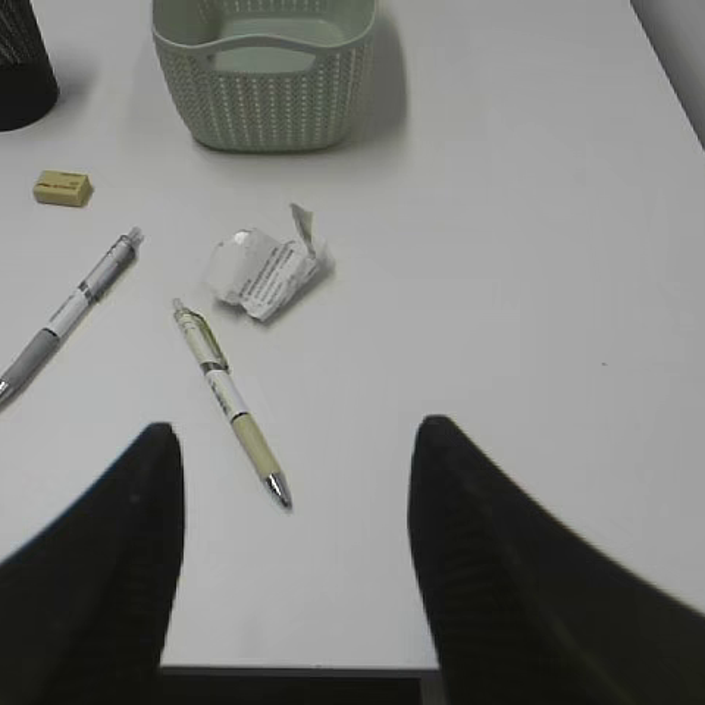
Does the crumpled waste paper at (268, 273) lie within 9 inches of the gripper's fingertips in a direct line?
a) Yes
b) No
Answer: b
Along the camera's axes, how far is it from the crumpled waste paper at (268, 273) to the basket at (273, 103) in each of left/right, up/down and forward/back?
a) 0.0 inches to the right, 4.6 inches up, 2.0 inches forward
b) 0.0 inches to the right, 4.6 inches down, 2.0 inches forward
Answer: a
